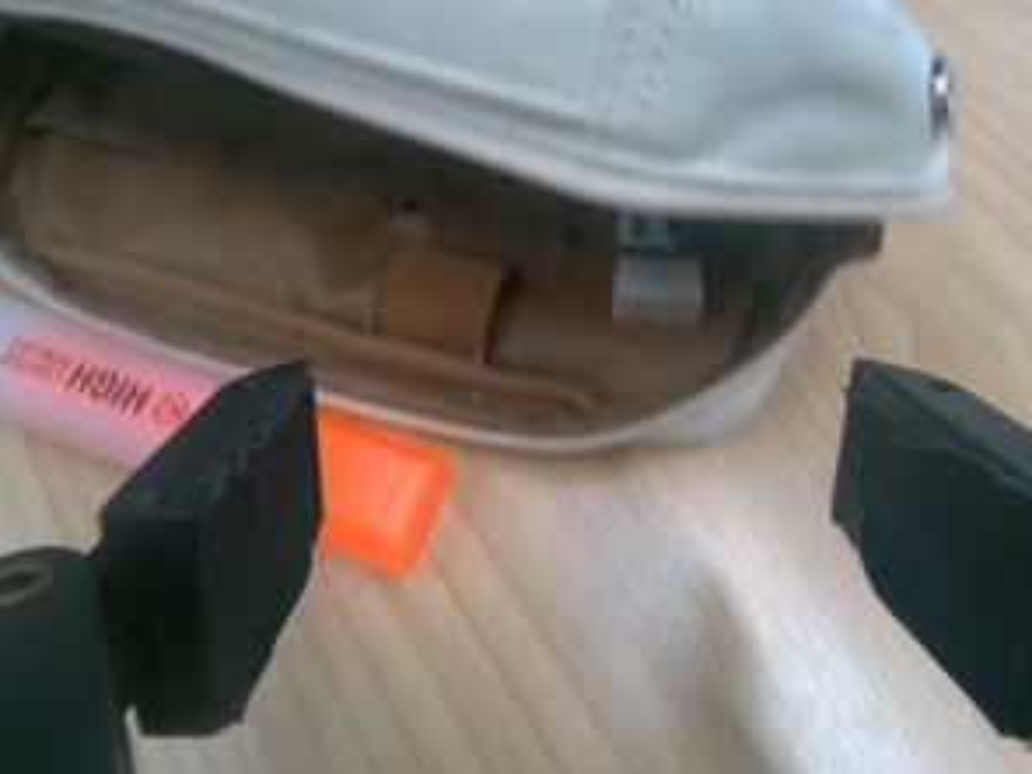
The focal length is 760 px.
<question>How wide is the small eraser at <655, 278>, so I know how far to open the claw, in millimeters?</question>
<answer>17</answer>
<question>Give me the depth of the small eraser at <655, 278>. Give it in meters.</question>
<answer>0.152</answer>
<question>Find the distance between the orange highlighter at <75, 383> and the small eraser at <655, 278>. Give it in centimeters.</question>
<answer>12.2</answer>
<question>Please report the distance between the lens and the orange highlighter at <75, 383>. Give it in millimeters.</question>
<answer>158</answer>
